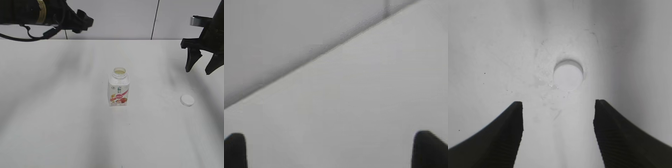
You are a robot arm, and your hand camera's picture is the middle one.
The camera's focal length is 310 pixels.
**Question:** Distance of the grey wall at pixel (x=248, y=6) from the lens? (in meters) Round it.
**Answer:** 0.38

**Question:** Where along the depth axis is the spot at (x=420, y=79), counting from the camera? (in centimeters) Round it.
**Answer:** 48

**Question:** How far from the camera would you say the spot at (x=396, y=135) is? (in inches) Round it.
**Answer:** 17

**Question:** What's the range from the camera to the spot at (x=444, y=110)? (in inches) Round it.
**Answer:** 18

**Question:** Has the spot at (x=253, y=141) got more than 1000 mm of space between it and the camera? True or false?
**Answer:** false

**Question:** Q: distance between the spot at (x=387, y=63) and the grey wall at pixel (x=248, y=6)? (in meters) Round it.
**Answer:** 0.24

